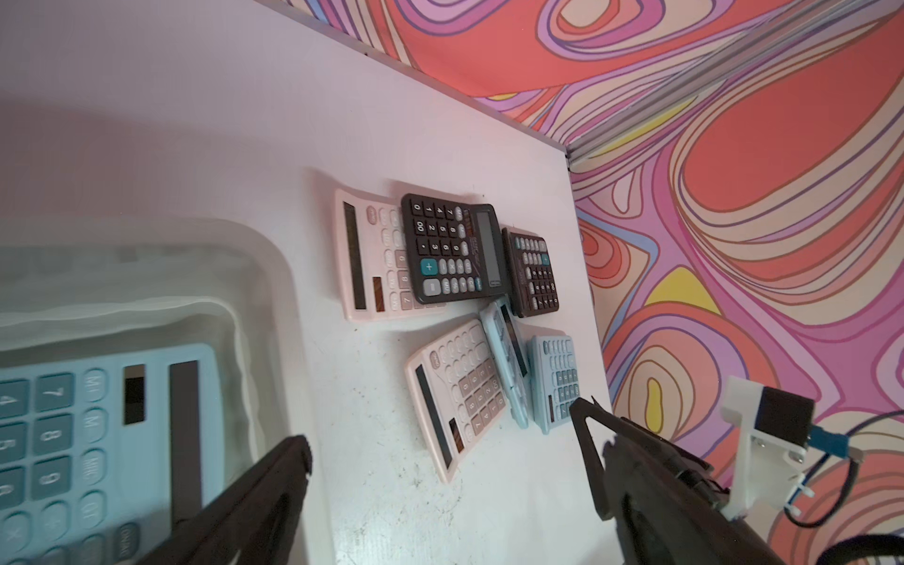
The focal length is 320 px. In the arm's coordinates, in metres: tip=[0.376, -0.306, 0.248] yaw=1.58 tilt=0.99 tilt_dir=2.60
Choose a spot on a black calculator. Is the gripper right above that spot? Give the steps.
Black calculator: pixel (453, 236)
Spot straight below the gripper: (282, 413)
Error right in the image ≈ 0.155 m
Error up in the image ≈ 0.186 m
Image right, in the arm's axes = (cos(yaw), sin(yaw)) = (cos(1.58), sin(1.58)) = (-0.009, 1.000)
Image up, in the arm's axes = (-sin(yaw), cos(yaw)) = (-1.000, -0.009)
Move = error right × image right + error up × image up = 0.155 × (-0.009, 1.000) + 0.186 × (-1.000, -0.009) = (-0.187, 0.153) m
Goal = tip + move = (0.376, -0.306) + (-0.187, 0.153) = (0.189, -0.153) m
Distance to move = √((-0.187)² + 0.153²) = 0.242 m
Lined up (within 0.02 m)? 0.242 ≥ 0.02, so no
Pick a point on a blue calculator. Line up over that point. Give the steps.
Blue calculator: pixel (553, 367)
Spot straight below the gripper: (282, 413)
Error right in the image ≈ 0.348 m
Error up in the image ≈ 0.047 m
Image right, in the arm's axes = (cos(yaw), sin(yaw)) = (cos(1.58), sin(1.58)) = (-0.009, 1.000)
Image up, in the arm's axes = (-sin(yaw), cos(yaw)) = (-1.000, -0.009)
Move = error right × image right + error up × image up = 0.348 × (-0.009, 1.000) + 0.047 × (-1.000, -0.009) = (-0.050, 0.348) m
Goal = tip + move = (0.376, -0.306) + (-0.050, 0.348) = (0.326, 0.042) m
Distance to move = √((-0.050)² + 0.348²) = 0.352 m
Lined up before moving (within 0.02 m)? 0.352 ≥ 0.02, so no
